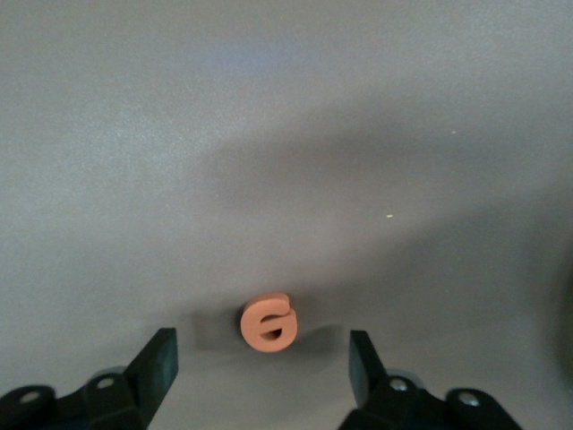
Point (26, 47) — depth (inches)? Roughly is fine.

6 in.

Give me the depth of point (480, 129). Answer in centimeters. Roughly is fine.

14 cm.

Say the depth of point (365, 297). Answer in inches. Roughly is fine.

6 in.

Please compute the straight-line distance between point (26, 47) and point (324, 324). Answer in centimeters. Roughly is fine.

17 cm.

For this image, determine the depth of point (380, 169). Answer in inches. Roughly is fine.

6 in.

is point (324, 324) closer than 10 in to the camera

Yes.

